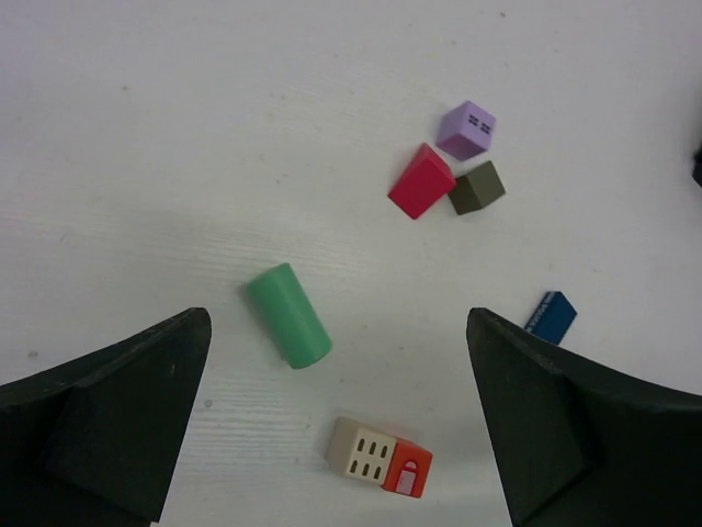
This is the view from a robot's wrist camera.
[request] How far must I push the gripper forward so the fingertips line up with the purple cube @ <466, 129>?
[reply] 0.203m
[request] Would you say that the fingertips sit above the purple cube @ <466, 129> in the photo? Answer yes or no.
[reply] no
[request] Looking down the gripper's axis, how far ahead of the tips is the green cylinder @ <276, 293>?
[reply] 0.070m
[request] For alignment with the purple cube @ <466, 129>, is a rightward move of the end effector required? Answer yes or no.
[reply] yes
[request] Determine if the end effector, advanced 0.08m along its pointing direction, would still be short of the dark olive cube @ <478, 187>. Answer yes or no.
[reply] yes
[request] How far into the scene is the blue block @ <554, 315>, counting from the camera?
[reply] 0.360m
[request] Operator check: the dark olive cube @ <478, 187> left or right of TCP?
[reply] right
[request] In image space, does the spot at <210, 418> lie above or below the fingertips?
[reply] below
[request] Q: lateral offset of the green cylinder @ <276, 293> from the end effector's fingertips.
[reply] 0.037m left
